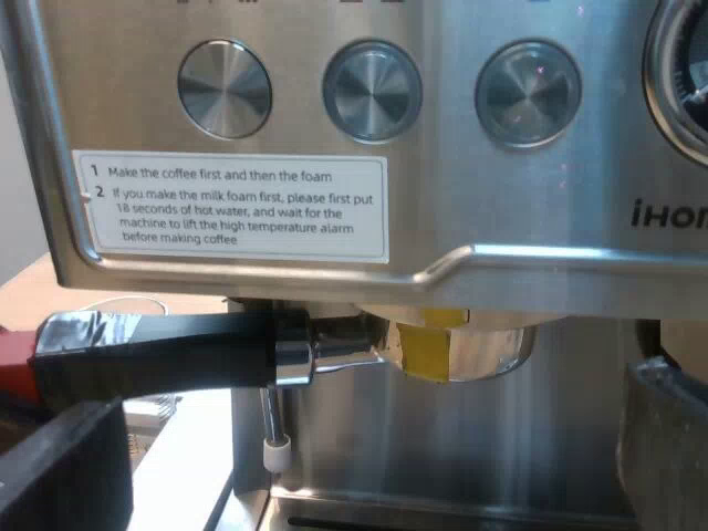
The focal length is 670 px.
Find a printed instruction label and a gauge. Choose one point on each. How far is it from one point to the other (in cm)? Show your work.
Printed instruction label: at (232, 207), depth ≈ 15.4 cm
Gauge: at (688, 66), depth ≈ 12.7 cm
Difference across the image ≈ 9.3 cm
Depth difference = 15.4 − 12.7 = 2.7 cm
Total distance = √(difference across the image² + depth difference²) = √(9.3² + 2.7²) = 9.7 cm
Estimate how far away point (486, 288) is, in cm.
15.5
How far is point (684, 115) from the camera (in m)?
0.13
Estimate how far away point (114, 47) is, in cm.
14.0
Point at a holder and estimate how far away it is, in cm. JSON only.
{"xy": [476, 343], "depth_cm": 20.7}
